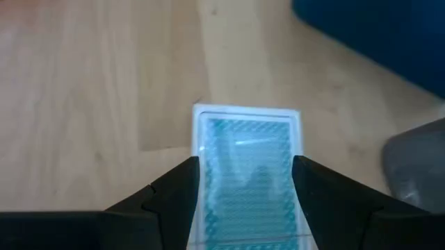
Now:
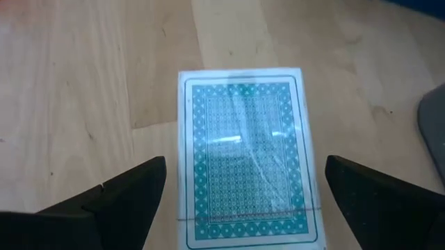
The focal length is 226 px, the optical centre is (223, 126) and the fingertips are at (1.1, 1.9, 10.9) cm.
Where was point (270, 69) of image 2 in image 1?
[274, 109]
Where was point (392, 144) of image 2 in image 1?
[363, 179]
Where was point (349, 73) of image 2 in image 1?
[332, 114]
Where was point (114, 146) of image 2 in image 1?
[123, 167]
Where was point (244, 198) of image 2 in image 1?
[247, 224]
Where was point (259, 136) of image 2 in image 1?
[262, 169]
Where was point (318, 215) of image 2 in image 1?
[308, 240]
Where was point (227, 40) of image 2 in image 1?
[233, 76]
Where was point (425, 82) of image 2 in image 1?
[389, 128]
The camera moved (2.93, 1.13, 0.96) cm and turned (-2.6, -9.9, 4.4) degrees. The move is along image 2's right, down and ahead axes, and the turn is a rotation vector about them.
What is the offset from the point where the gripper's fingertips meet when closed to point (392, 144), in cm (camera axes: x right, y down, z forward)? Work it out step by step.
In image 1: (363, 179)
Lens distortion: small
Corrected for the turn = (363, 179) rotated by (2.6, 9.9, -4.4) degrees = (426, 161)
Shift in x = 426 − 392 = 34 px
Pixels from centre = 426 − 223 = 203 px
Depth = (focal length × move right − pixels from centre × move ahead) / shift = (226 × 2.93 − 203 × 0.96) / 34 = (662.18 − 194.88) / 34 = 467.3 / 34 = 13.7 cm
Right of the camera ≈ 10.4 cm
Down from the camera ≈ 1.1 cm
From the fingertips = (right, down, depth) − fingertips = (10.4, 1.1, 13.7) − (1.1, 1.9, 10.9) = (9.3, -0.8, 2.8) cm
Would the fingertips close on that exact spot? no
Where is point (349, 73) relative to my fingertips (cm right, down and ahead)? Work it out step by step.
In image 1: (332, 114)
Lens distortion: small
Corrected for the turn = (332, 114) rotated by (2.6, 9.9, -4.4) degrees = (384, 91)
Shift in x = 384 − 349 = 35 px
Pixels from centre = 384 − 223 = 161 px
Depth = (focal length × move right − pixels from centre × move ahead) / shift = (226 × 2.93 − 161 × 0.96) / 35 = (662.18 − 154.56) / 35 = 507.62 / 35 = 14.5 cm
Right of the camera = (x − centre x) × depth / focal length = (349 − 223) × 14.5 / 226 = 8.1 cm
Down from the camera = (y − centre y) × depth / focal length = (73 − 126) × 14.5 / 226 = -3.4 cm
From the fingertips = (right, down, depth) − fingertips = (8.1, -3.4, 14.5) − (1.1, 1.9, 10.9) = (7.0, -5.3, 3.6) cm
Would the fingertips close on that exact spot? no
